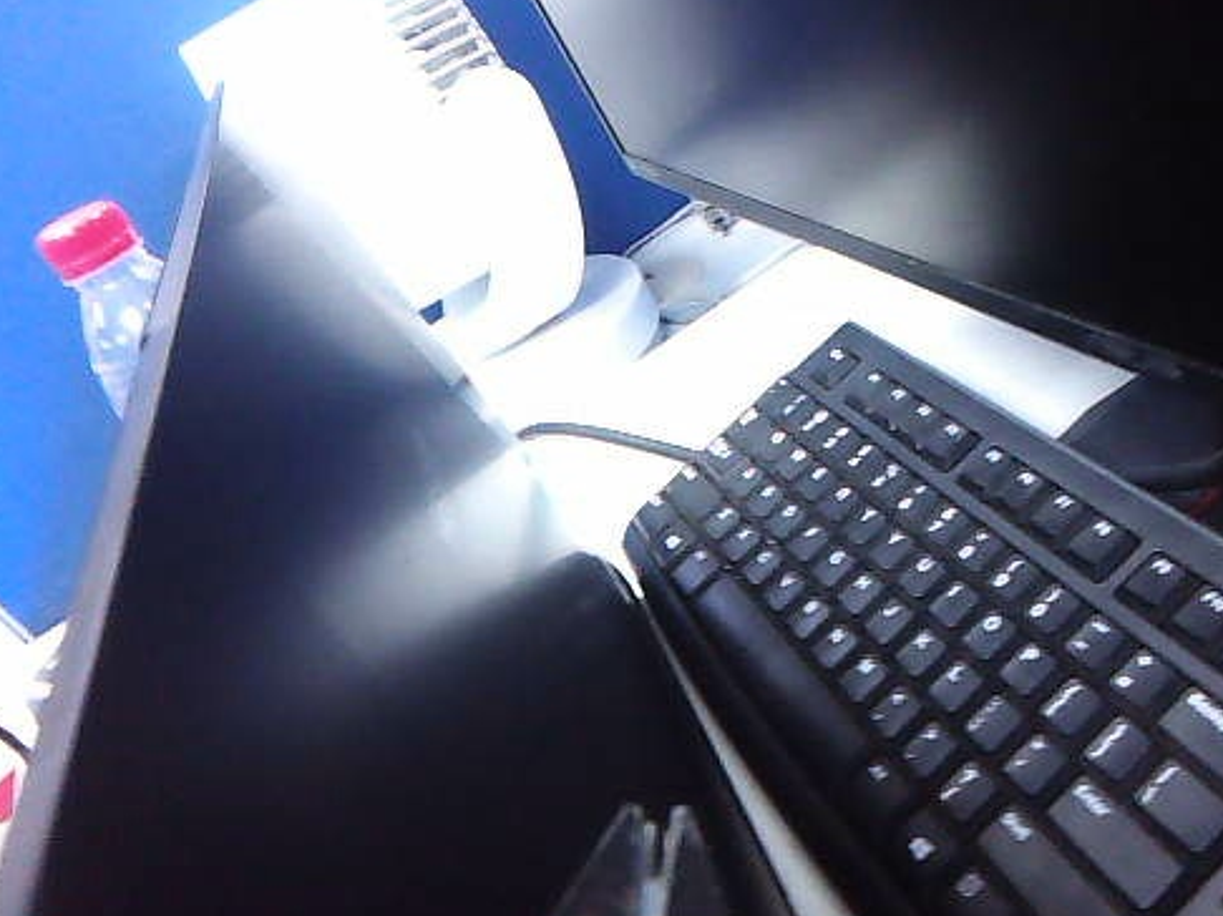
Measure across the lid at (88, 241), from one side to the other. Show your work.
True size ≈ 2.6 cm
Opposite edges: (73, 210), (101, 266)
Apparent size = √((101 - 73)² + (266 - 210)²) = 63 px
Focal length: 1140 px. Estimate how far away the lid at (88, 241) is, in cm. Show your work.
Depth = focal length × true size / apparent size = 1140 × 2.6 / 63 = 47.0 cm
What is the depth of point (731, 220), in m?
0.84
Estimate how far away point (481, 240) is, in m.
0.65
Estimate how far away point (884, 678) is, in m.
0.37
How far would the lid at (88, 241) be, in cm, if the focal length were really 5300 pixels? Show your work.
Depth = focal length × true size / apparent size = 5300 × 2.6 / 63 = 218.7 cm
